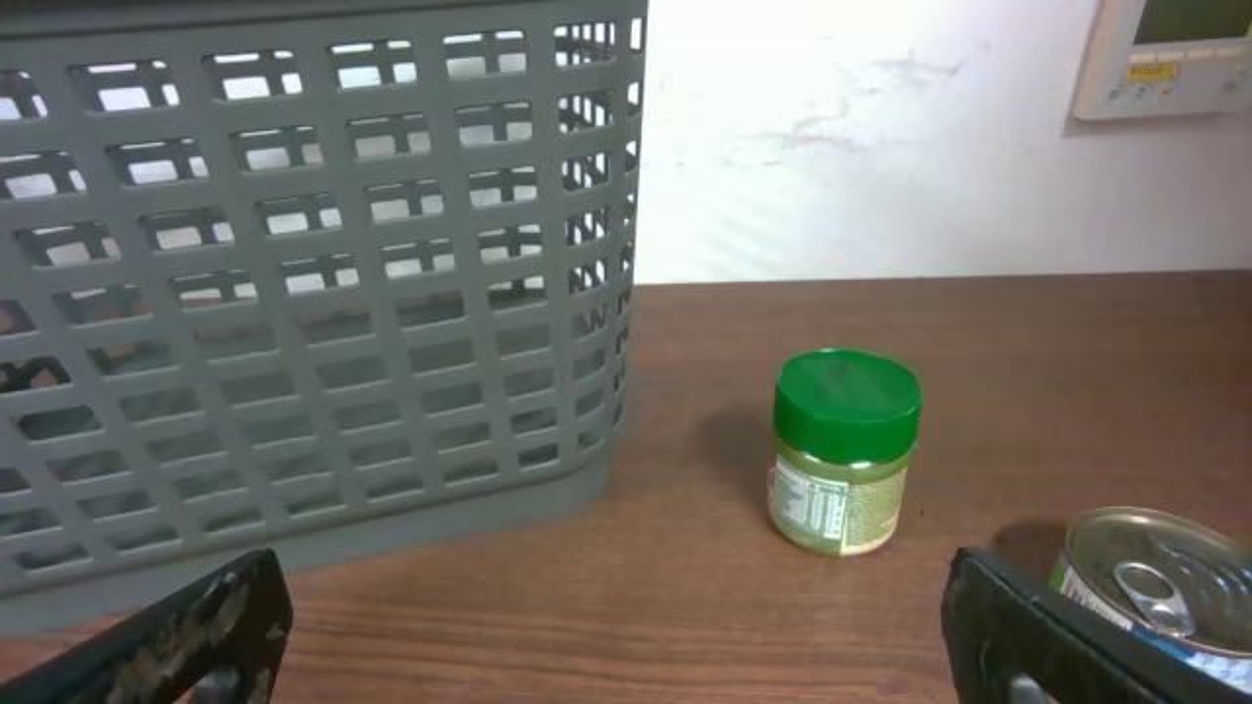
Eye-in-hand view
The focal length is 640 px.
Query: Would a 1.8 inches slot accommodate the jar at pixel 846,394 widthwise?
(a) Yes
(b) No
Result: (b) No
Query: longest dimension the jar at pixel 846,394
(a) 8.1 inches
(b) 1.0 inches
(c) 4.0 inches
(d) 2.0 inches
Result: (c) 4.0 inches
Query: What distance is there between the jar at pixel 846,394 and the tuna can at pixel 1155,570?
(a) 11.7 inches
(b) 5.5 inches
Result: (b) 5.5 inches
